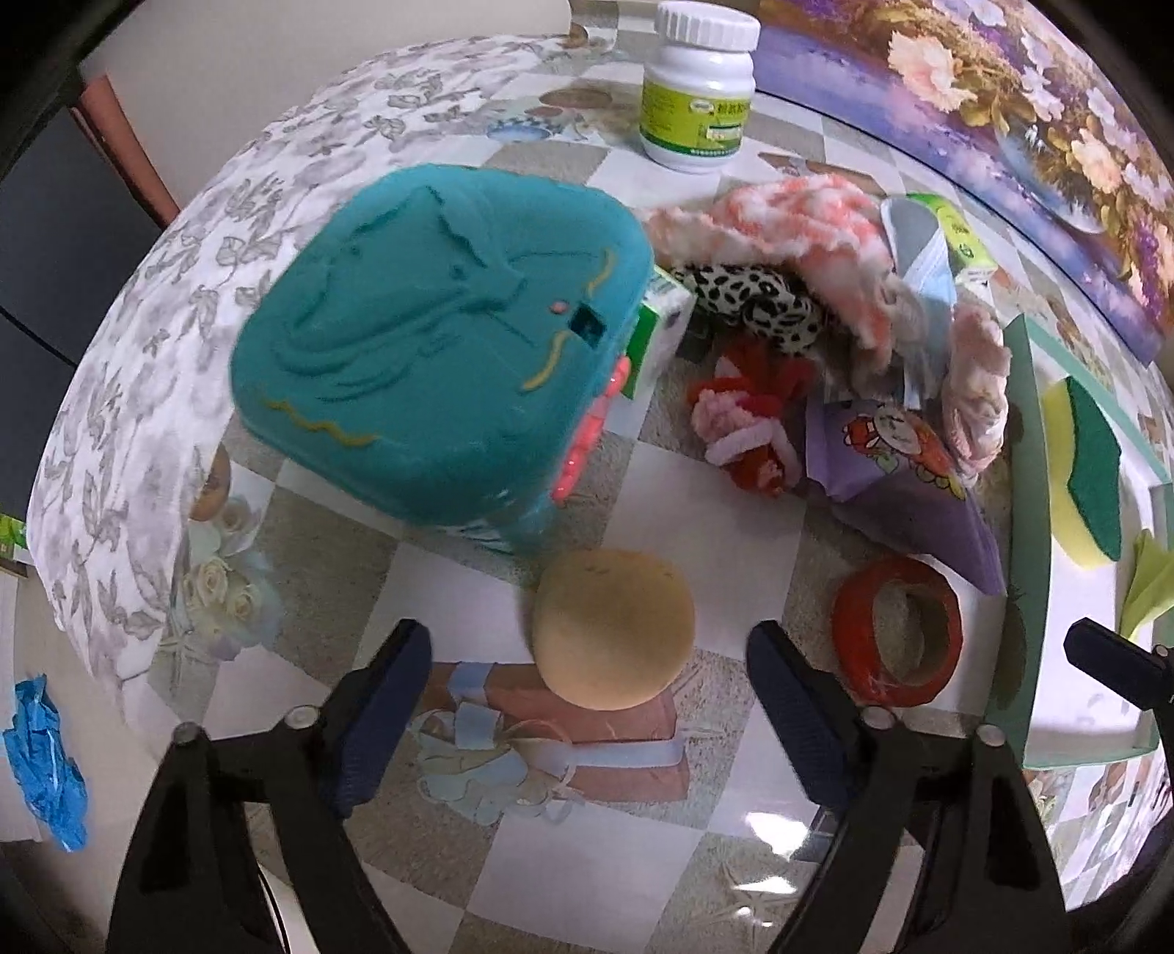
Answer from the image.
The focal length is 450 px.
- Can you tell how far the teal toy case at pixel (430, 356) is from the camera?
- 6.8 centimeters
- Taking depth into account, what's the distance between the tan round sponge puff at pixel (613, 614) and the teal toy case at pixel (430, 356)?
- 9.2 centimeters
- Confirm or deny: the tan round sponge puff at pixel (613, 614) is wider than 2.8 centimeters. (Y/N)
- Y
